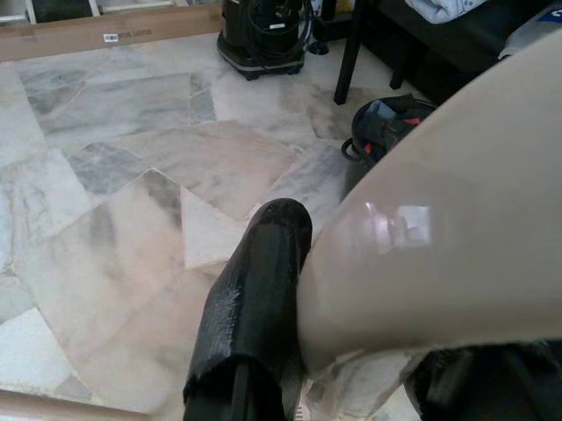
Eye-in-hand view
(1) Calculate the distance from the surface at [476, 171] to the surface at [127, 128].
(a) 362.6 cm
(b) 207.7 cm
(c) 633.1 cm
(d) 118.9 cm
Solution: d
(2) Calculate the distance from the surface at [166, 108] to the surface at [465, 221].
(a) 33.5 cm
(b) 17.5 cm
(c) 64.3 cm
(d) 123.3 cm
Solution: d
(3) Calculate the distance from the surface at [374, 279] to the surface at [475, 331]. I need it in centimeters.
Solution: 2.0 cm
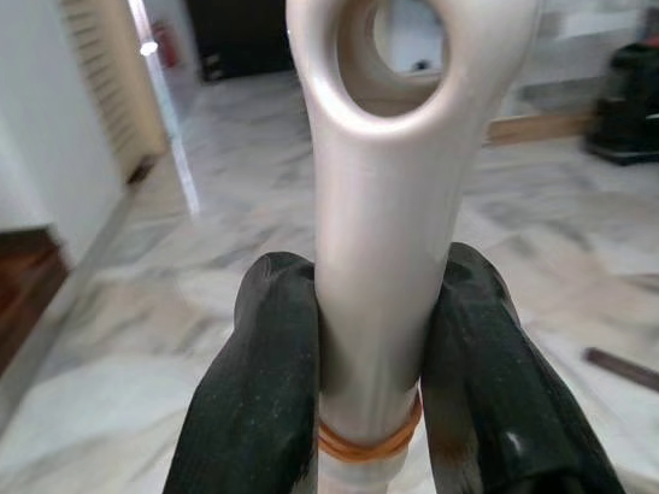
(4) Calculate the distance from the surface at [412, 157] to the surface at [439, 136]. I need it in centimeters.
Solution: 0.4 cm
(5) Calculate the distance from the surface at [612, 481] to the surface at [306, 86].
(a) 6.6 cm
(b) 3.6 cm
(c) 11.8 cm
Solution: a
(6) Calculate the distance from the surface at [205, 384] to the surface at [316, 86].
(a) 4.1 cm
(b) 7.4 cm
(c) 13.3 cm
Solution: a
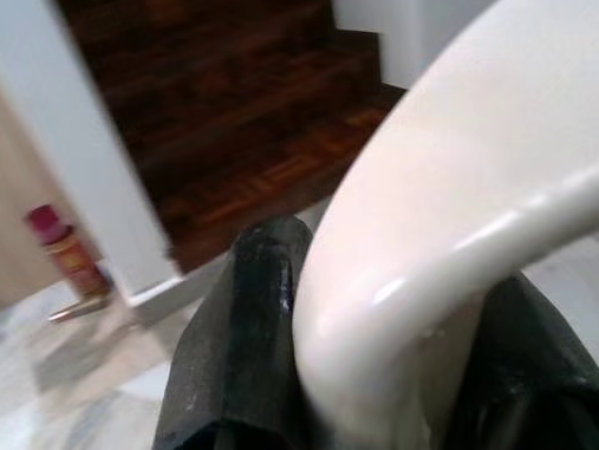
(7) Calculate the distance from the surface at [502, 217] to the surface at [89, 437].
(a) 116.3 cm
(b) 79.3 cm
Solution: a
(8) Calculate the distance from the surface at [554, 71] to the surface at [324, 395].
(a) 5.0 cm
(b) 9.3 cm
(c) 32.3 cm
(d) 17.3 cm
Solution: a
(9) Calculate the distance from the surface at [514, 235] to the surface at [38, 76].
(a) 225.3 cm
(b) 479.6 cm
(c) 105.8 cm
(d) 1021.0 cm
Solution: c
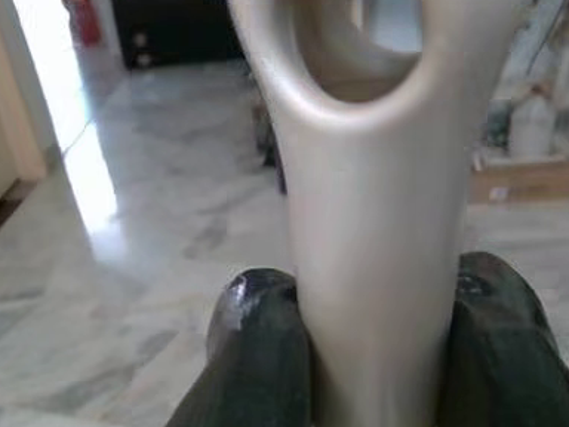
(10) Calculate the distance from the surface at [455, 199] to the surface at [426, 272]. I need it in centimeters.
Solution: 0.9 cm
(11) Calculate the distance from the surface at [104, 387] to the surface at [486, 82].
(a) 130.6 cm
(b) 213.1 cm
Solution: a
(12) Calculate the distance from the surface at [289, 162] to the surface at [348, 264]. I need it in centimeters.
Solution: 1.4 cm
